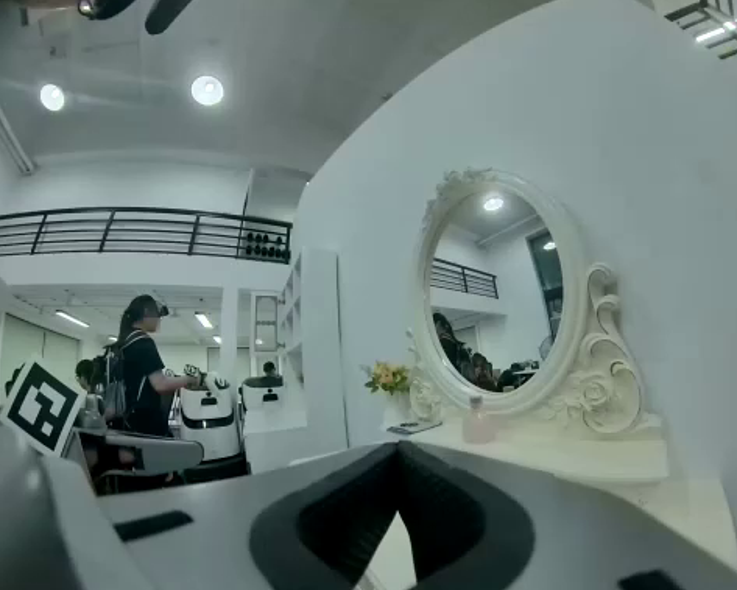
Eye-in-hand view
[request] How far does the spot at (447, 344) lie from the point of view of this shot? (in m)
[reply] Around 0.69 m.
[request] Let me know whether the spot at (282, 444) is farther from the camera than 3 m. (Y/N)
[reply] N.
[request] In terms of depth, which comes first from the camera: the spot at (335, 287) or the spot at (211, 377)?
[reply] That's the spot at (335, 287).
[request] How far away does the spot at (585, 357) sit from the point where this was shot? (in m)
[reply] Looks like 0.31 m.
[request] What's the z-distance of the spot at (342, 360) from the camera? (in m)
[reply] Around 1.44 m.
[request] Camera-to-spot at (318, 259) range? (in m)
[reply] I'd say 1.61 m.
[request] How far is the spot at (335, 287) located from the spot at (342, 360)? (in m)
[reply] About 0.49 m apart.
